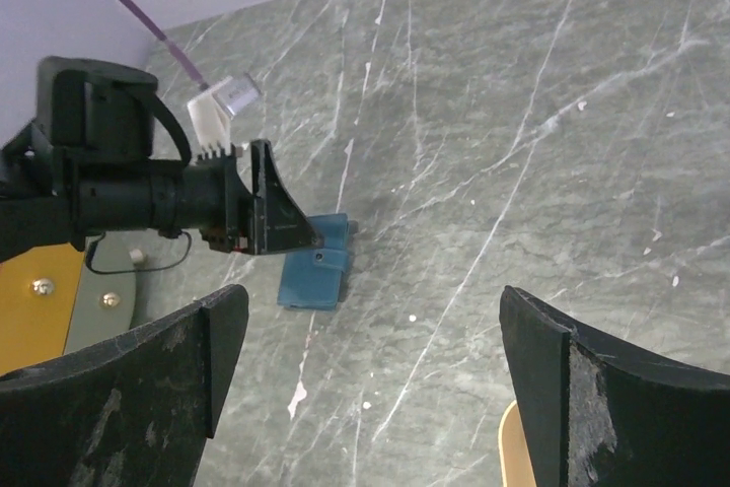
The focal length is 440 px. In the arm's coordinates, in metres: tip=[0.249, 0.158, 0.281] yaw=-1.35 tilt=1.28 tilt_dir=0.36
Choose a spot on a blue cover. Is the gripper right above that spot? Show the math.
Blue cover: pixel (313, 268)
Spot straight below the gripper: (515, 370)
Gap right in the picture: about -0.201 m
Gap up in the picture: about 0.113 m
Picture right, in the arm's axes = (cos(yaw), sin(yaw)) = (cos(-1.35), sin(-1.35)) = (0.219, -0.976)
Picture up, in the arm's axes = (-sin(yaw), cos(yaw)) = (0.976, 0.219)
Move = gap right * picture right + gap up * picture up = -0.201 * (0.219, -0.976) + 0.113 * (0.976, 0.219) = (0.066, 0.221) m
New position = tip + move = (0.249, 0.158) + (0.066, 0.221) = (0.315, 0.379) m
Distance to move = sqrt(0.066^2 + 0.221^2) = 0.231 m
Lined up (within 0.02 m)? 0.231 >= 0.02, so no
